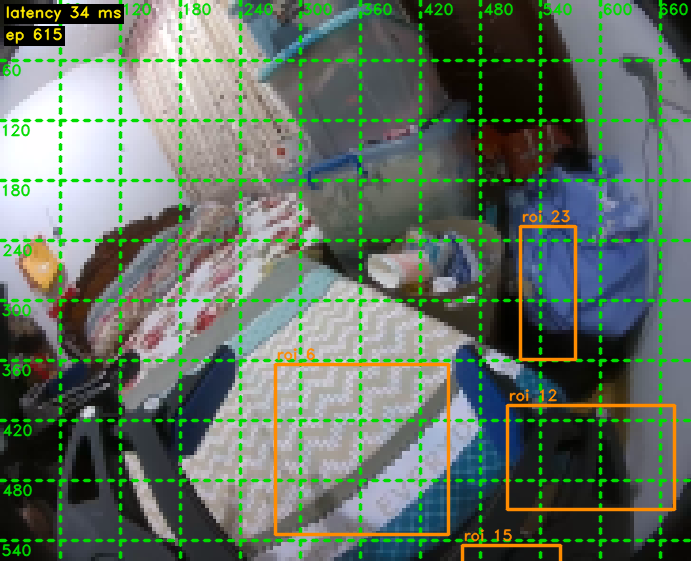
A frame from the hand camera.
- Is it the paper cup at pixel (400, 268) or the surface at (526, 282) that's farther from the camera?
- The surface at (526, 282) is the more distant one.
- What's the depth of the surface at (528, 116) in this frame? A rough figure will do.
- I'd estimate 81 centimeters.
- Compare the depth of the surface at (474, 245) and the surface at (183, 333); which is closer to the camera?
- The surface at (474, 245) is nearer.
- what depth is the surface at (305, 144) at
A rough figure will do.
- Its depth is about 62 centimeters.
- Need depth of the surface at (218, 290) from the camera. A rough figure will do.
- I'd estimate 95 centimeters.
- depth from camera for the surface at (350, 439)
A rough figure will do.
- The camera is 23 centimeters from the surface at (350, 439).
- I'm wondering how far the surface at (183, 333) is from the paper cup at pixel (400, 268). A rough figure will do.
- Looks like 79 centimeters.
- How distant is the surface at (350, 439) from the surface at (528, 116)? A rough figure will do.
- Roughly 132 centimeters.
